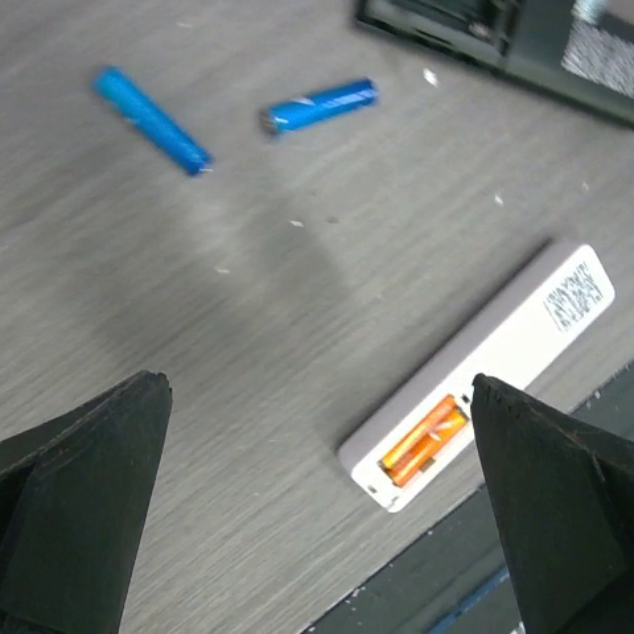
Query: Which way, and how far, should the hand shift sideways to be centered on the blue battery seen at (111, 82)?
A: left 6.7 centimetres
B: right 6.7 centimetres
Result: A
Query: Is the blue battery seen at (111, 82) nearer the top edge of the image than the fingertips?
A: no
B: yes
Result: B
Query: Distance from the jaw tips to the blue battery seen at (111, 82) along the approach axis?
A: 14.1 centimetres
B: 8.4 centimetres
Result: B
